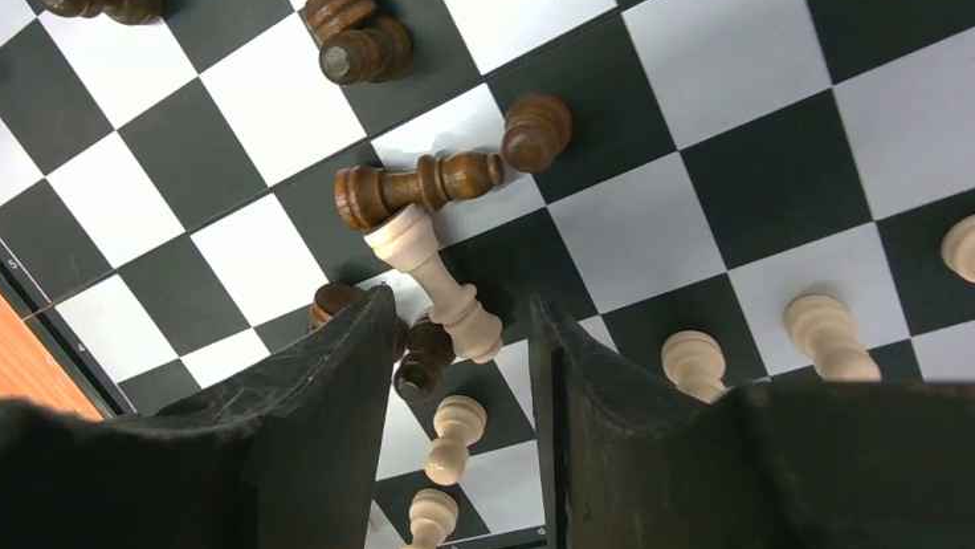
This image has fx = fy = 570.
<question>You're trying to reach the pale pawn near (x=820, y=324). Move left or right?</question>
<answer>Right.</answer>
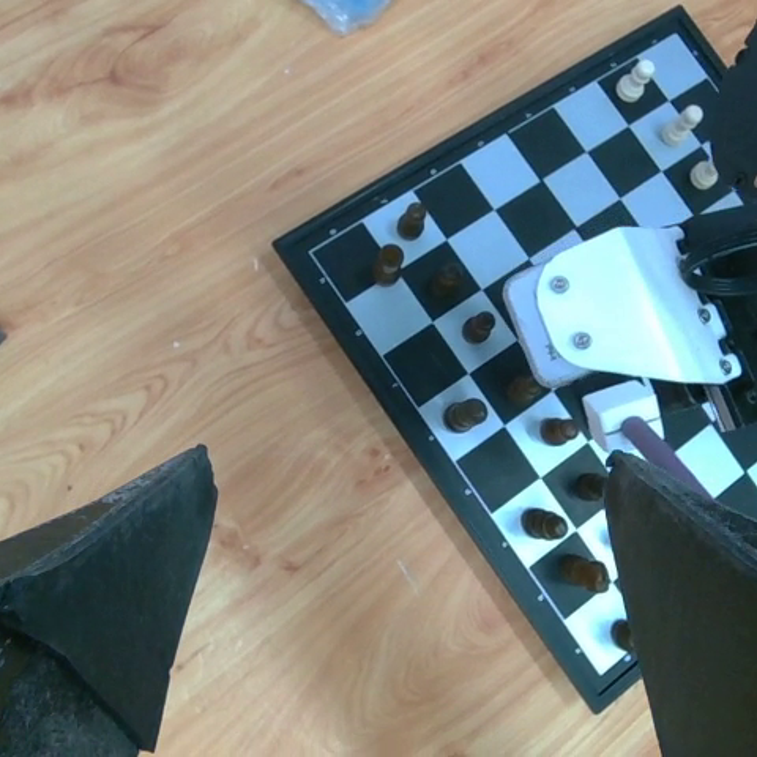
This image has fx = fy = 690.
<question>You're trying to reach the dark brown pawn near (x=544, y=524). Move left or right?</question>
<answer>Right.</answer>
